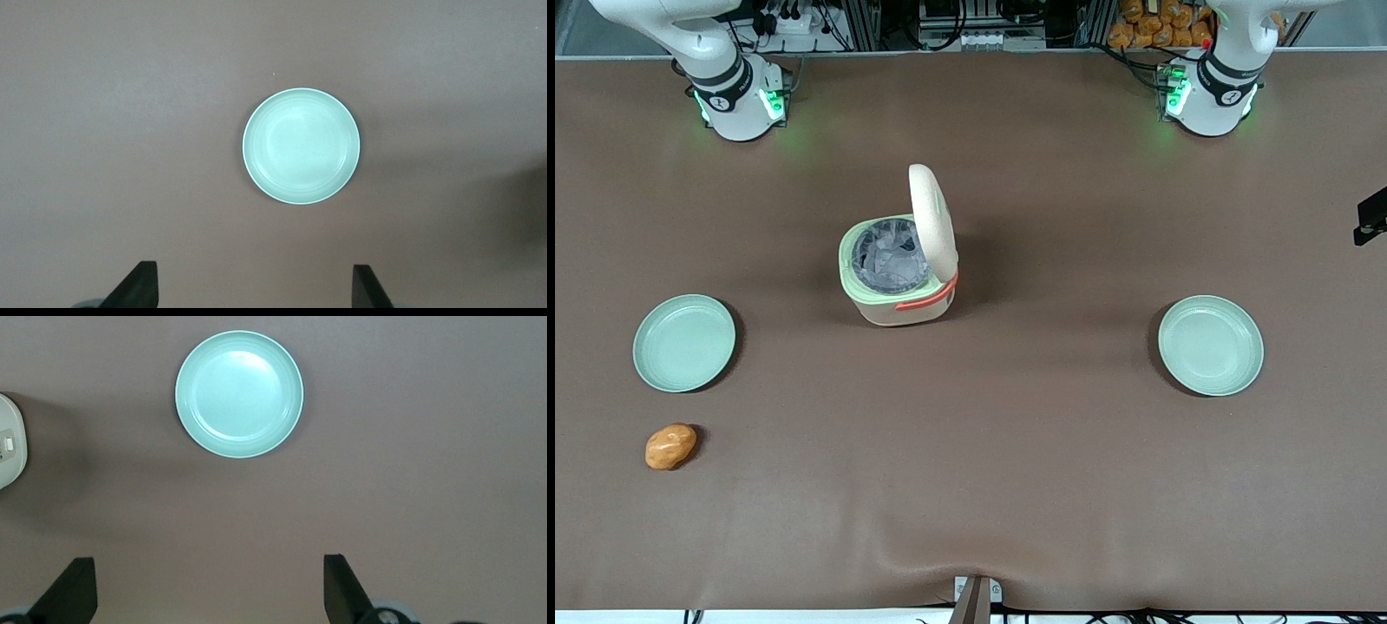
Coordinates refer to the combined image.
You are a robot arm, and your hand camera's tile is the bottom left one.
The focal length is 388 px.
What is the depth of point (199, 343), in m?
0.61
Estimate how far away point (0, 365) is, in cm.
61.2
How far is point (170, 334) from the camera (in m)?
0.61
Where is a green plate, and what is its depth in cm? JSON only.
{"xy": [240, 392], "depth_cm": 61.5}
